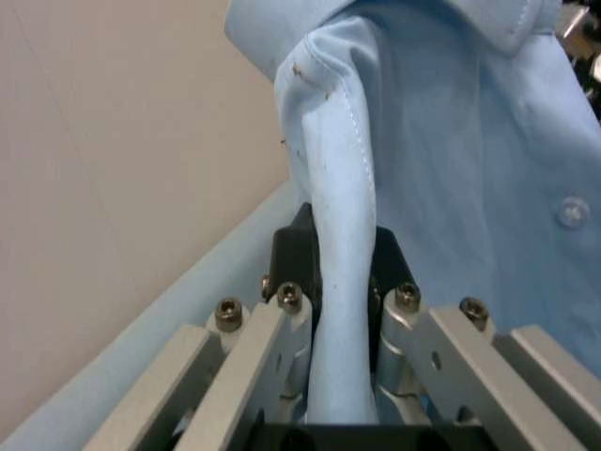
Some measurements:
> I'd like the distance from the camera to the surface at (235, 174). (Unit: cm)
Looks like 74.1 centimetres.
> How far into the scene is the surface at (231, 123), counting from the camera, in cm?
About 73.3 centimetres.
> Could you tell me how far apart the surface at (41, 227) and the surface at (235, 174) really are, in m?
Estimated: 0.378 metres.
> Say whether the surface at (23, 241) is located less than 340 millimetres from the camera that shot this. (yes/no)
No.
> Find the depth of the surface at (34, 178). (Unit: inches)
Maybe 18.1 inches.
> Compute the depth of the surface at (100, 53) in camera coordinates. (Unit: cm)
Close to 52.0 centimetres.
